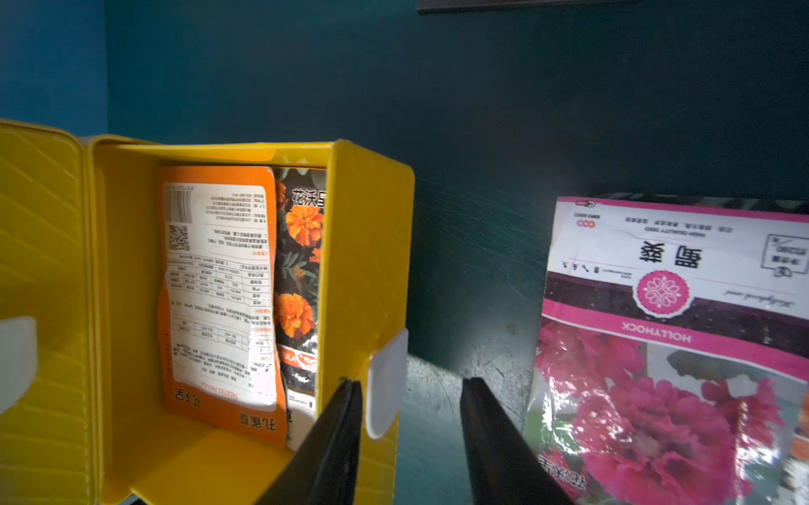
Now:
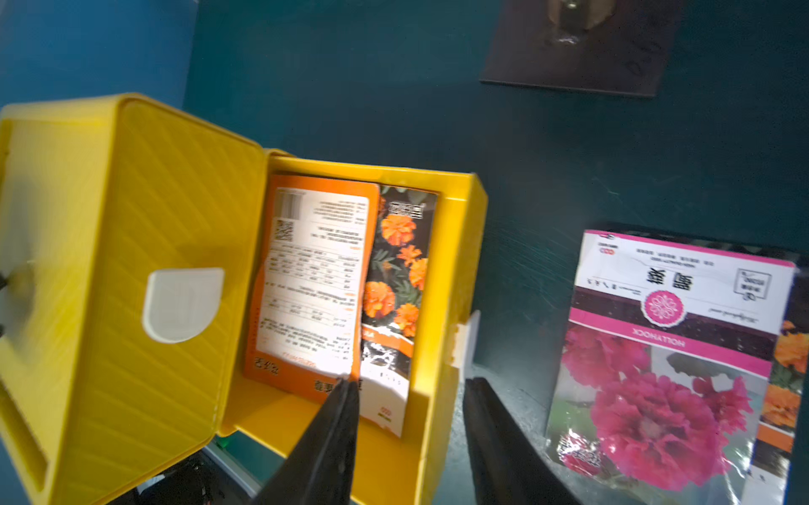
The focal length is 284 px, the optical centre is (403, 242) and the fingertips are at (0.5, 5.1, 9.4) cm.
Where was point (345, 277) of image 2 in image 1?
[253, 291]
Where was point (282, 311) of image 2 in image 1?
[194, 335]
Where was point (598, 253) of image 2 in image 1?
[575, 227]
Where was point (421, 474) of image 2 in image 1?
out of view
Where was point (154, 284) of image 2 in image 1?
out of view
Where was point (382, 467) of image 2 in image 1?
out of view
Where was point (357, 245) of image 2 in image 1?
[261, 250]
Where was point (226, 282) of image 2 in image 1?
[43, 331]
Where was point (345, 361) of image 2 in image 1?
[268, 390]
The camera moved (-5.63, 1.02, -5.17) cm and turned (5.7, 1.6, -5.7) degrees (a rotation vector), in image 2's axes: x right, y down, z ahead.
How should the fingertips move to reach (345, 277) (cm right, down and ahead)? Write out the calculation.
Match in image 1: (253, 291)
Lens distortion: small
Without the rotation = (253, 291) rotated by (-5.7, -1.6, 5.7) degrees = (234, 305)
Parallax in x = 234 - 345 = -111 px
Pixels from centre = 234 - 403 = -169 px
Depth = (focal length * move right - pixels from centre * move ahead) / parallax = (284 * (-5.63) - (-169) * (-5.17)) / (-111) = (-1598.92 - 873.73) / (-111) = -2472.65 / (-111) = 22.3 cm
Right of the camera ≈ -4.6 cm
Down from the camera ≈ 2.6 cm
From the fingertips = (right, down, depth) - fingertips = (-4.6, 2.6, 22.3) - (0.5, 5.1, 9.4) = (-5.1, -2.5, 12.9) cm
Between the fingers? no
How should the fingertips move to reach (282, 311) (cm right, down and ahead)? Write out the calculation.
Match in image 1: (194, 335)
Lens distortion: small
Without the rotation = (194, 335) rotated by (-5.7, -1.6, 5.7) degrees = (164, 347)
Parallax in x = 164 - 282 = -118 px
Pixels from centre = 164 - 403 = -239 px
Depth = (focal length * move right - pixels from centre * move ahead) / parallax = (284 * (-5.63) - (-239) * (-5.17)) / (-118) = (-1598.92 - 1235.63) / (-118) = -2834.55 / (-118) = 24.0 cm
Right of the camera ≈ -10.3 cm
Down from the camera ≈ 5.5 cm
From the fingertips = (right, down, depth) - fingertips = (-10.3, 5.5, 24.0) - (0.5, 5.1, 9.4) = (-10.8, 0.4, 14.6) cm
Between the fingers? no
